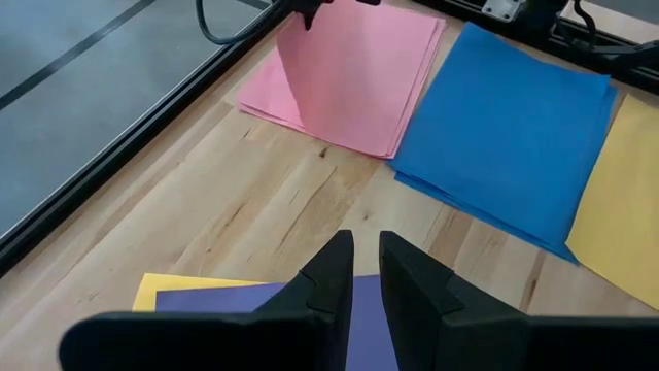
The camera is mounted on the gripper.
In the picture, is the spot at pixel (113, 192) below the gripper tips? Nope.
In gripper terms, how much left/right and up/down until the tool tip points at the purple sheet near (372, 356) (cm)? Move 2.9 cm to the right and 21.2 cm down to align with the purple sheet near (372, 356).
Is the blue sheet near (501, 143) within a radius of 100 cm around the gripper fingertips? yep
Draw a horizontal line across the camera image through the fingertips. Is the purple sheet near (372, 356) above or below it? The purple sheet near (372, 356) appears below the fingertips in the camera image.
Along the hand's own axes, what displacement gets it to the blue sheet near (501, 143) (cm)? Using the gripper's own axes, the move from the fingertips to the blue sheet near (501, 143) is 22.0 cm to the right, 4.2 cm down and 35.0 cm forward.
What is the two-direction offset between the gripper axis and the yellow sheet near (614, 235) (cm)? To line the gripper up with the yellow sheet near (614, 235) in its own frame, it should move 32.5 cm to the right and 13.1 cm down.
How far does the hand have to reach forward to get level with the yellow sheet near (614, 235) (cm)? 25.5 cm more.
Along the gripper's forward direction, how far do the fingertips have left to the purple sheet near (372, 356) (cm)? That'd be 15.5 cm.
